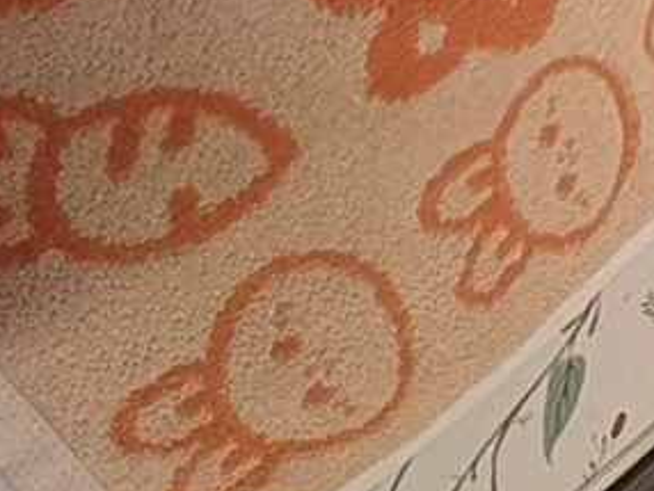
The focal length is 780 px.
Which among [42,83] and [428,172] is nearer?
[42,83]

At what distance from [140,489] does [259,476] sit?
0.088 ft

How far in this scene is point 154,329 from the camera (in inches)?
5.84

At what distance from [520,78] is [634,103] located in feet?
0.138

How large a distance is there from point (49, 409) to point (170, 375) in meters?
0.025

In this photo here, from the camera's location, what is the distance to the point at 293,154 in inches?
5.96

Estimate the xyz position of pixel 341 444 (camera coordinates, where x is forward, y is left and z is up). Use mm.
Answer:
(177, -4, -46)

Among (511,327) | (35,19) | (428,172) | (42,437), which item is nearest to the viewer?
(35,19)

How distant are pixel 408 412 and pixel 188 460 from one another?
53 mm

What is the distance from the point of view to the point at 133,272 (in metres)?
0.144

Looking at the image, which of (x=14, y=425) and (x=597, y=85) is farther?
(x=597, y=85)

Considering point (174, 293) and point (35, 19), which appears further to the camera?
point (174, 293)

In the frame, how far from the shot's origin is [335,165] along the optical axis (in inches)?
6.17

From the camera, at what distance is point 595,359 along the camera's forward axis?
21.3 cm

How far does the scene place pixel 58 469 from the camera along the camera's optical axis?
5.80 inches

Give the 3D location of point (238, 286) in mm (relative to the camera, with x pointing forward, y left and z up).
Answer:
(154, 17, -8)

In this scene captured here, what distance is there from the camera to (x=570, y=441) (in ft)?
0.715

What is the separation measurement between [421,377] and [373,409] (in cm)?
1.4

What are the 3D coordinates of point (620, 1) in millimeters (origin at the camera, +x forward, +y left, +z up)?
(182, -76, 59)

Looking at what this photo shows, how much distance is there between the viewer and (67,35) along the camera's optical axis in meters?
0.125

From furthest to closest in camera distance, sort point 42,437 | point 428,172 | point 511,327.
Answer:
point 511,327, point 428,172, point 42,437

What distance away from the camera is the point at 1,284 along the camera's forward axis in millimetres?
132
